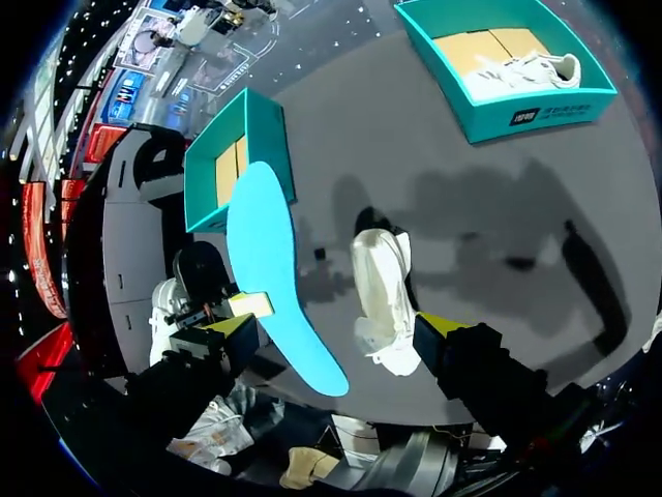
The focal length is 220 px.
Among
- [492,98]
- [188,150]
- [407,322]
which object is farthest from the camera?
[188,150]

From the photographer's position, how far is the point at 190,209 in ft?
1.962

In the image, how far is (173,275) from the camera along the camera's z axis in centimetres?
200.4

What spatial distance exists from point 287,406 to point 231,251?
60.90 inches

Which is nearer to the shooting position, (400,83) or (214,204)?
(400,83)

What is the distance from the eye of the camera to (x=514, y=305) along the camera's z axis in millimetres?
287

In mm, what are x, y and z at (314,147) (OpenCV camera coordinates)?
(-50, -219, 494)

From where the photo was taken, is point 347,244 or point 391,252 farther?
point 347,244

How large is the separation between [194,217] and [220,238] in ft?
0.427

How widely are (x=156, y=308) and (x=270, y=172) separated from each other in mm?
346

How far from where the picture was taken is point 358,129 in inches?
17.18

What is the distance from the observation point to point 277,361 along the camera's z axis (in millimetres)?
586

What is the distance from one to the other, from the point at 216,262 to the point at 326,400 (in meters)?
0.506

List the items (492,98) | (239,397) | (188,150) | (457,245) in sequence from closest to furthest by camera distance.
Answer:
(492,98) < (457,245) < (188,150) < (239,397)

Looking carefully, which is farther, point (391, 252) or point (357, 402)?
point (357, 402)

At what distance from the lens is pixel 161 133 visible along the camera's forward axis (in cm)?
194.9

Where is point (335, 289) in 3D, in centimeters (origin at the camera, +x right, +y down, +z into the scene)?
(0.0, 11.1, 47.6)

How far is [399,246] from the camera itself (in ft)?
1.191

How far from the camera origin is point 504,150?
289mm

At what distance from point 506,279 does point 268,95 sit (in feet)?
2.636

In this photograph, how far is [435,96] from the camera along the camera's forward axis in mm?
344

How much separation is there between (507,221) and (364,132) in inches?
13.27

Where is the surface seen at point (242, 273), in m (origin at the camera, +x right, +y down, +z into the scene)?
(-0.091, 0.034, 0.200)
